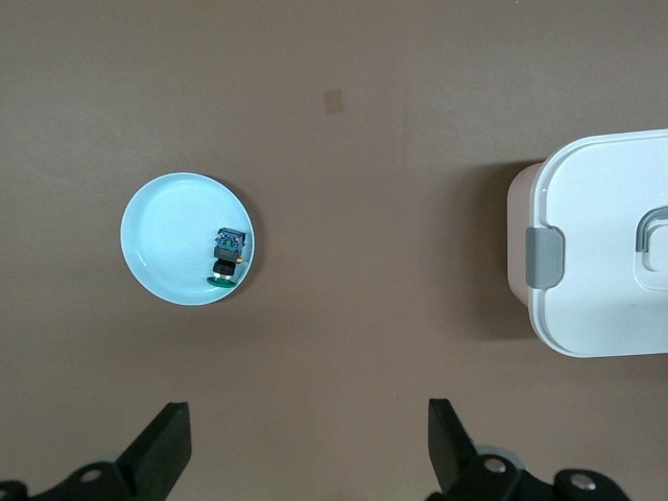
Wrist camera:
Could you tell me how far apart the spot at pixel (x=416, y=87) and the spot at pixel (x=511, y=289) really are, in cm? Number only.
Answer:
31
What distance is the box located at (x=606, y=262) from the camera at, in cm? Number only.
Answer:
42
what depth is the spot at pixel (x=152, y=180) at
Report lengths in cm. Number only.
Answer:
56
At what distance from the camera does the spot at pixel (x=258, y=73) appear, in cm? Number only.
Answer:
53
